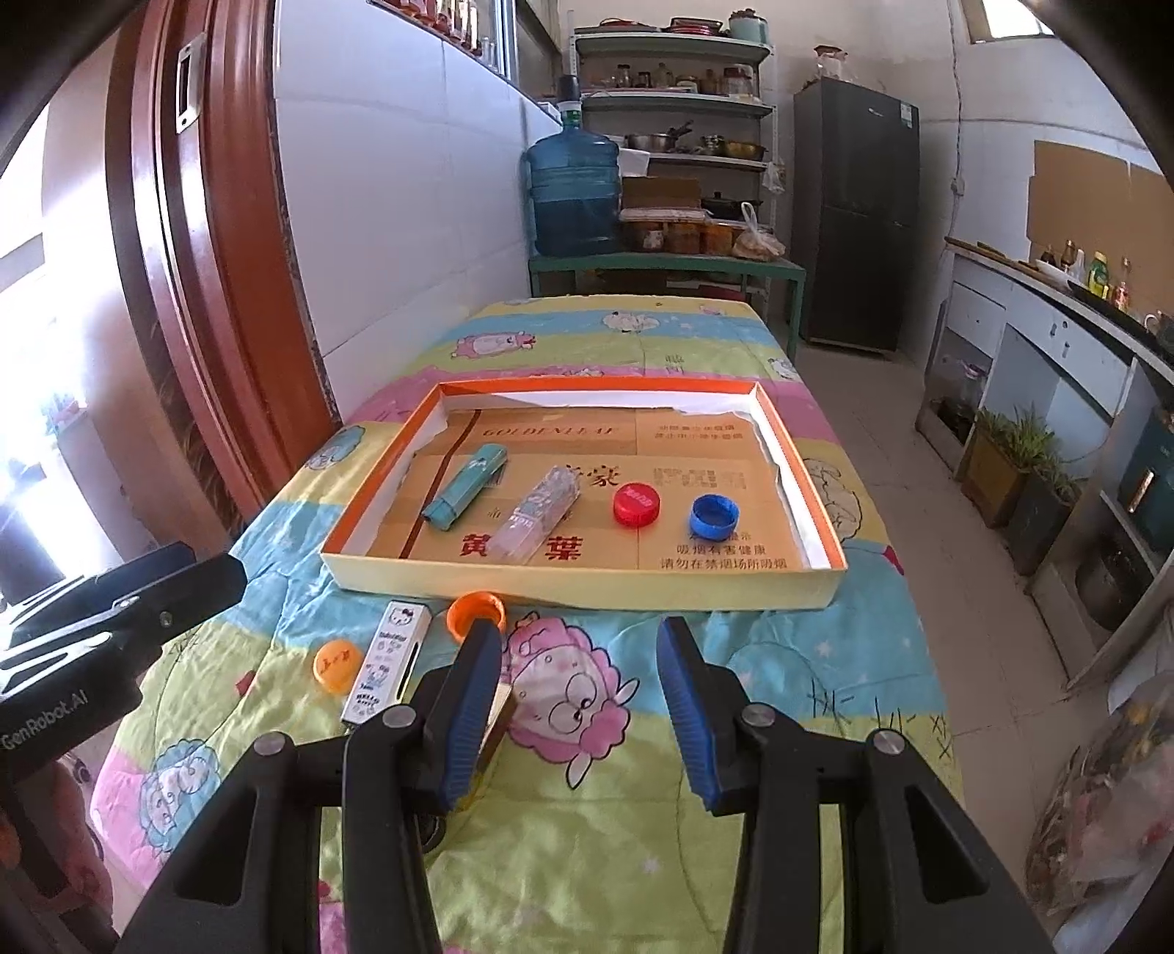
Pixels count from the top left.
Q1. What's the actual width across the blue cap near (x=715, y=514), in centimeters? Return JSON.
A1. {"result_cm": 3.2}

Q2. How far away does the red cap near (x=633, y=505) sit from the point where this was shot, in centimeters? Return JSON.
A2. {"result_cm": 28.0}

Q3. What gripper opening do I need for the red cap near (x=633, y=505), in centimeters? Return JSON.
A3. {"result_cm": 3.0}

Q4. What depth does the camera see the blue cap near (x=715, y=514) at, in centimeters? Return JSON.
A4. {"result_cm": 28.2}

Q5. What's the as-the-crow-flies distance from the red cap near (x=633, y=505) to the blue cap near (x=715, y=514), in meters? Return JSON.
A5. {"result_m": 0.054}

